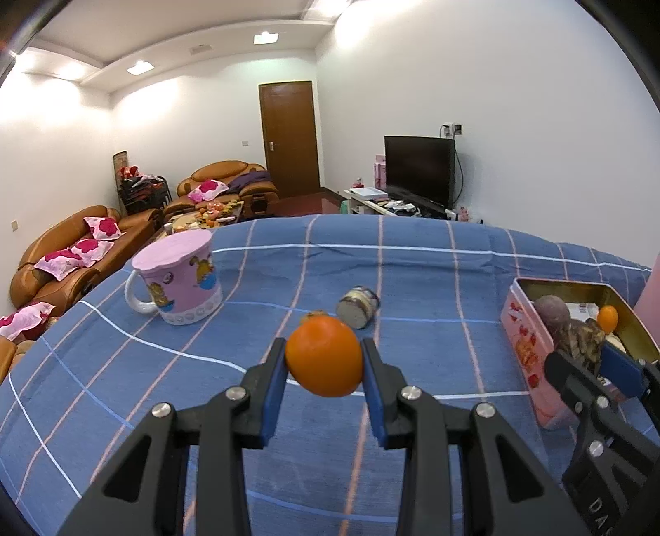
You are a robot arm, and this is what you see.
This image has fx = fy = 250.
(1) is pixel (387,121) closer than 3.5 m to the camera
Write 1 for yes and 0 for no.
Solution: 1
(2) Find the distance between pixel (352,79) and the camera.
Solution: 2.3 m.
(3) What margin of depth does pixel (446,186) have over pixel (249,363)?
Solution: 1.1 m.
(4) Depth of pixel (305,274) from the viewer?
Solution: 0.3 m.
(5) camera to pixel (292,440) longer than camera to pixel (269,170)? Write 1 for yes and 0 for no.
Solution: 0
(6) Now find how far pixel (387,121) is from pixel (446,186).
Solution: 1.1 m.
